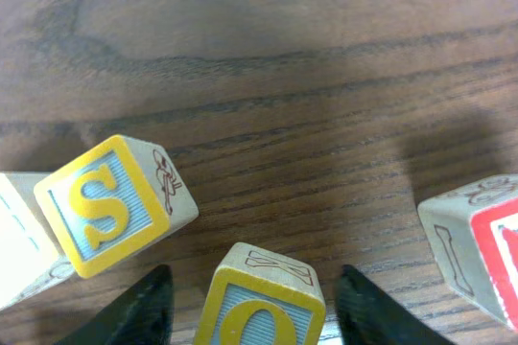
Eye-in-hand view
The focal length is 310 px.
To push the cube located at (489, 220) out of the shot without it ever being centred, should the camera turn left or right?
left

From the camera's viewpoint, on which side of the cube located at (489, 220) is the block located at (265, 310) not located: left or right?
right

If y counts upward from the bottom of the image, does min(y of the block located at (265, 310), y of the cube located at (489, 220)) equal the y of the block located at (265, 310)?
yes

